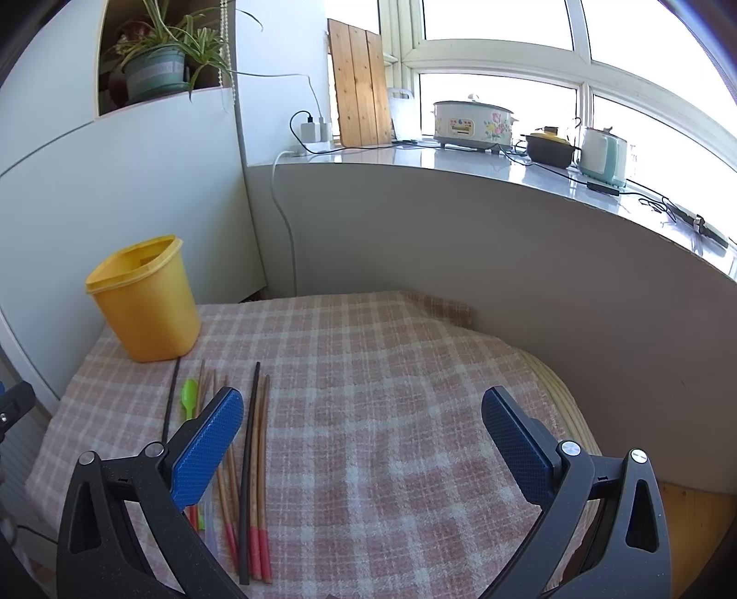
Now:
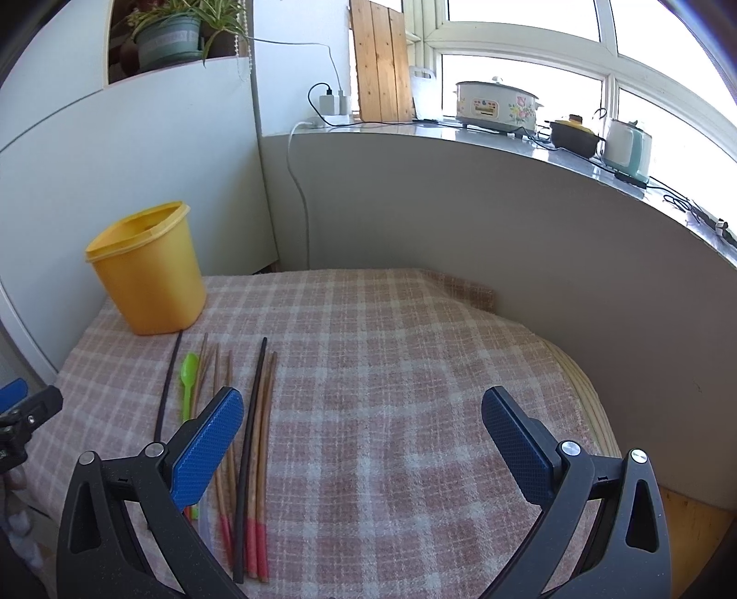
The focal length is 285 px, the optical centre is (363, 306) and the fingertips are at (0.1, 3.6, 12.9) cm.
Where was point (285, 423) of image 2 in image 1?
[280, 439]
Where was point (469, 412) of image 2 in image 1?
[447, 422]
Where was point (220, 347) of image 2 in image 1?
[217, 372]
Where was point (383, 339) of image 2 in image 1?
[367, 360]
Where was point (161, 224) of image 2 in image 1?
[157, 258]
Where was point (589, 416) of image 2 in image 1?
[565, 419]
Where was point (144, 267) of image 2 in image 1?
[142, 299]
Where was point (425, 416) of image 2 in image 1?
[406, 428]
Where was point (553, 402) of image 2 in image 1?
[528, 409]
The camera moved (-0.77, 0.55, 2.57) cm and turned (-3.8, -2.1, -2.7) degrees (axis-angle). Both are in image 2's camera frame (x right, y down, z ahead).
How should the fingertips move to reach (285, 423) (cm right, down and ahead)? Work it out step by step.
In image 1: (280, 439)
Lens distortion: too large to triangulate
Estimated depth ≈ 21.9 cm
Right of the camera ≈ -6.5 cm
Down from the camera ≈ 9.8 cm
Offset = (right, down, depth) - fingertips = (-6.5, 9.8, 21.9) - (0.1, 3.6, 12.9) = (-6.6, 6.2, 9.0) cm
Between the fingers? no
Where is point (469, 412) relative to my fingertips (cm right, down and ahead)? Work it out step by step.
In image 1: (447, 422)
Lens distortion: too large to triangulate
Estimated depth ≈ 21.1 cm
Right of the camera ≈ 8.7 cm
Down from the camera ≈ 8.7 cm
Offset = (right, down, depth) - fingertips = (8.7, 8.7, 21.1) - (0.1, 3.6, 12.9) = (8.6, 5.1, 8.2) cm
Between the fingers? no
